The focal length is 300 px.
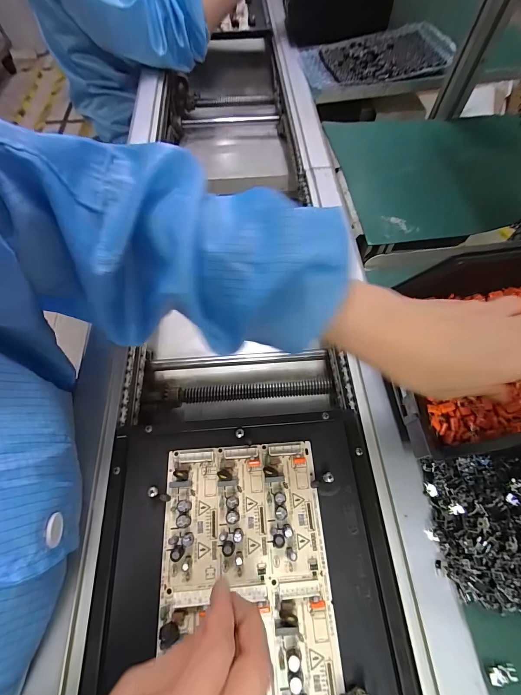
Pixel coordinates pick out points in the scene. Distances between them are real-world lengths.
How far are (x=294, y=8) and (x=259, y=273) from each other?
0.724 metres

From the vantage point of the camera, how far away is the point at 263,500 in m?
0.274

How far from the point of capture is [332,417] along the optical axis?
0.297m

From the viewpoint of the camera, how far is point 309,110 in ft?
1.679

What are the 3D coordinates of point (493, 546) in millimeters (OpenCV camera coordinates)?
(180, 154, 236)

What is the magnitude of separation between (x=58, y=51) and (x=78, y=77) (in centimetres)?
4.9

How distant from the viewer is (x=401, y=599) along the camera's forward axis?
0.242 meters

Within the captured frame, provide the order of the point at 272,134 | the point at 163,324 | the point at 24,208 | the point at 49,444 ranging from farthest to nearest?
1. the point at 272,134
2. the point at 163,324
3. the point at 49,444
4. the point at 24,208

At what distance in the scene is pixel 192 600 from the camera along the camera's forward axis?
237mm

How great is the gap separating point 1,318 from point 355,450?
292 millimetres

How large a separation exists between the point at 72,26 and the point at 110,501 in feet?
2.877

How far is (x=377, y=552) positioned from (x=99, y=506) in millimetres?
245

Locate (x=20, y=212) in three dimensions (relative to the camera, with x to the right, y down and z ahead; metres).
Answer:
(-0.133, -0.075, 0.169)

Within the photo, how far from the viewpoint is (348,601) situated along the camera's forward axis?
0.793 feet

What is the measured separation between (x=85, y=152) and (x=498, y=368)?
0.996ft

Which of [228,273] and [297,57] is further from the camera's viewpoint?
[297,57]

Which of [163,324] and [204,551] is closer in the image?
[204,551]

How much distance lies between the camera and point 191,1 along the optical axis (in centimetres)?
48.7

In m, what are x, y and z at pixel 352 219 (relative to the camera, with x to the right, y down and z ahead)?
(0.129, -0.180, 0.427)

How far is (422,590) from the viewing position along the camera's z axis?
241mm

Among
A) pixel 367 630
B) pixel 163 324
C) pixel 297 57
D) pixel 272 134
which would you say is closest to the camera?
pixel 367 630

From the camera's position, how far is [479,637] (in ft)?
0.751
